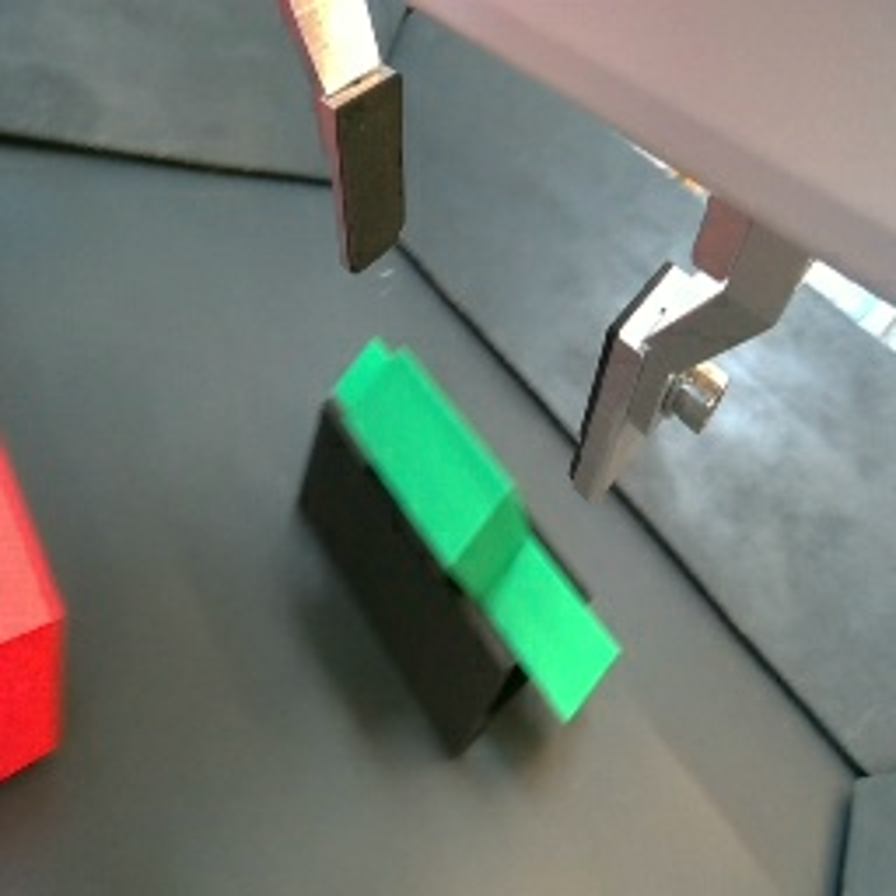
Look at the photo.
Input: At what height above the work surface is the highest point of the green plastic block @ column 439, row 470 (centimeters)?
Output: 9.2 cm
